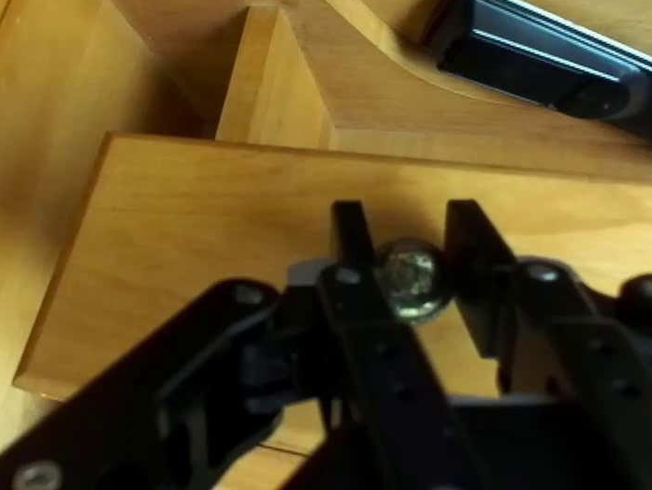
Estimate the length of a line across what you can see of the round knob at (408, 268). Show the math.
Actual span ≈ 2.1 cm
Opposite edges: (401, 239), (422, 322)
Apparent span = √((422 - 401)² + (322 - 239)²) = 86 px
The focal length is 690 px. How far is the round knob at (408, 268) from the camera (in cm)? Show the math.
Distance from the camera = focal length · actual span / apparent span = 690 · 2.1 / 86 = 16.8 cm
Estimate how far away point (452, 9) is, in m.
0.336
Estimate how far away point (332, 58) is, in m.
0.392
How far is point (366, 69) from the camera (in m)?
0.398
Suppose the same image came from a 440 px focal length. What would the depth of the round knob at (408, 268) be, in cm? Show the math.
Distance from the camera = focal length · actual span / apparent span = 440 · 2.1 / 86 = 10.7 cm
